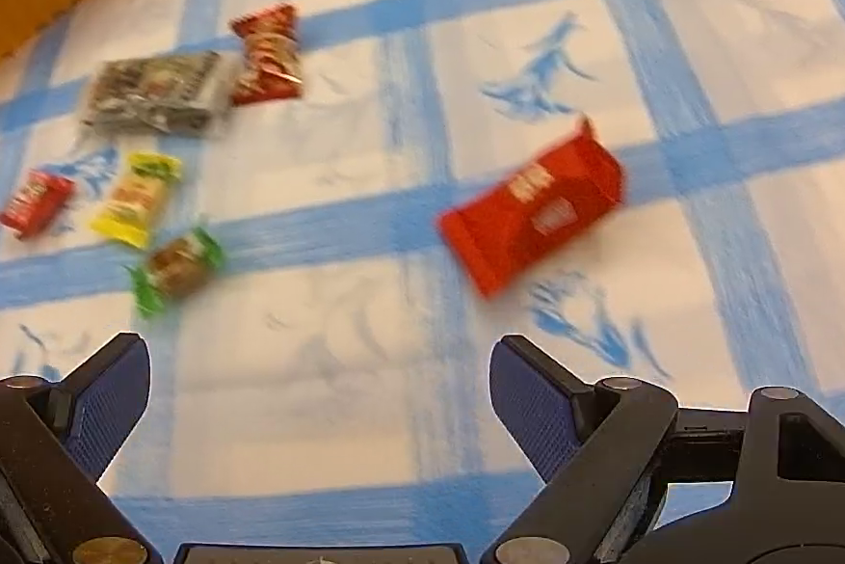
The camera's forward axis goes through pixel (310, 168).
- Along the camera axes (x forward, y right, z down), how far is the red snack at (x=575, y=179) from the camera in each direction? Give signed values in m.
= (0.228, 0.084, 0.002)
